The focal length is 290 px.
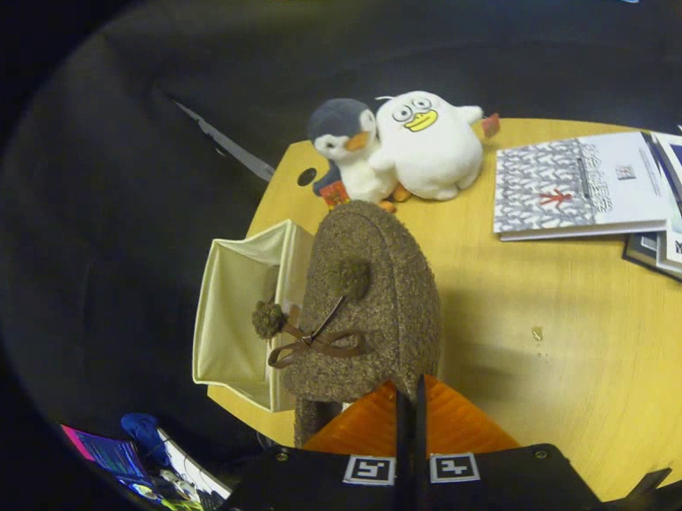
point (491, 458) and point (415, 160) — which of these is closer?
point (491, 458)

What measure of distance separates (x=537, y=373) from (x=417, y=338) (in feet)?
0.97

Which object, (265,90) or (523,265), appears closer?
(523,265)

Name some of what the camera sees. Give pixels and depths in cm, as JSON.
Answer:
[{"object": "brown shoe", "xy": [368, 307], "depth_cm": 15.0}, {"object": "open cream fabric storage box", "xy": [234, 316], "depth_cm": 49.1}]

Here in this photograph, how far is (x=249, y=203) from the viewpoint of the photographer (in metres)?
1.13

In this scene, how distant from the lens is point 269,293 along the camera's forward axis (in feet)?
1.89

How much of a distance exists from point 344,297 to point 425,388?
2.76 inches

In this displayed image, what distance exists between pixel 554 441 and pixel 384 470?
383 mm

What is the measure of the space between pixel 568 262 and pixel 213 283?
559mm

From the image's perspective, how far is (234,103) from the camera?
75.5 centimetres

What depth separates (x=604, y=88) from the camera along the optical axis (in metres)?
0.31

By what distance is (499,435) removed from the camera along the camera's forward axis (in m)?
0.07

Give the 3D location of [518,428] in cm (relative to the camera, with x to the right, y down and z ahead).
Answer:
(22.1, 27.4, 27.1)

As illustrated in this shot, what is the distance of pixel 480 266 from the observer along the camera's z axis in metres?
0.39

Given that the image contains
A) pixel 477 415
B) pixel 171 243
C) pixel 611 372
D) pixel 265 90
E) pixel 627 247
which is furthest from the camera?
pixel 171 243

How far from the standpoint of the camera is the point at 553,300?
313 mm

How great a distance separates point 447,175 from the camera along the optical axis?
1.310ft

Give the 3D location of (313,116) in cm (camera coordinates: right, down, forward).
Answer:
(-5.1, -23.0, 38.2)
